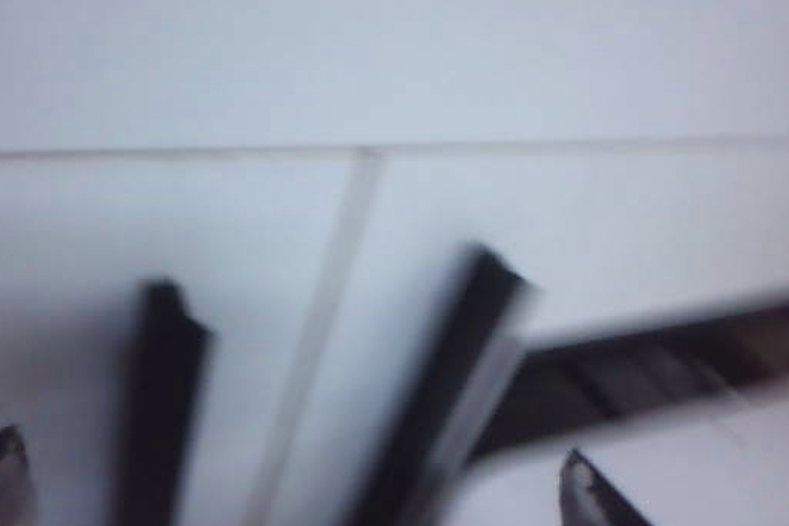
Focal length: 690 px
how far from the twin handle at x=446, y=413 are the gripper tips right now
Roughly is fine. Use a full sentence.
The twin handle at x=446, y=413 lies roughly 9 centimetres from the fingertips.
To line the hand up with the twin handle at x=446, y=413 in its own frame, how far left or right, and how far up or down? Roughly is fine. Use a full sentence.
The sideways and vertical offset from the gripper's axis to the twin handle at x=446, y=413 is 3 centimetres right and 6 centimetres down.
